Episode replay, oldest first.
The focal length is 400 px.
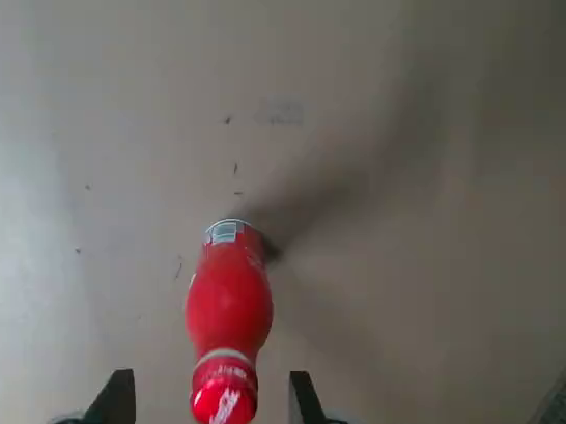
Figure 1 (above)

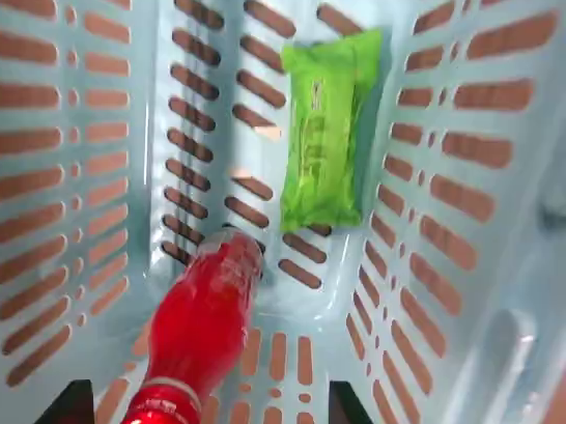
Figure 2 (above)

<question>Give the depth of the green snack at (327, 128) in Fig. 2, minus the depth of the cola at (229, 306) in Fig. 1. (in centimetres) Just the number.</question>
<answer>4.8</answer>
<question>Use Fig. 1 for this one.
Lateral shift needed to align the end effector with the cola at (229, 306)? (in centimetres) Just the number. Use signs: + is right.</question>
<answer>+0.5</answer>
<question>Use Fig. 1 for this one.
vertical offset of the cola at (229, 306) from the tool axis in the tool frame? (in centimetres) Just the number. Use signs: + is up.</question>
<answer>+2.0</answer>
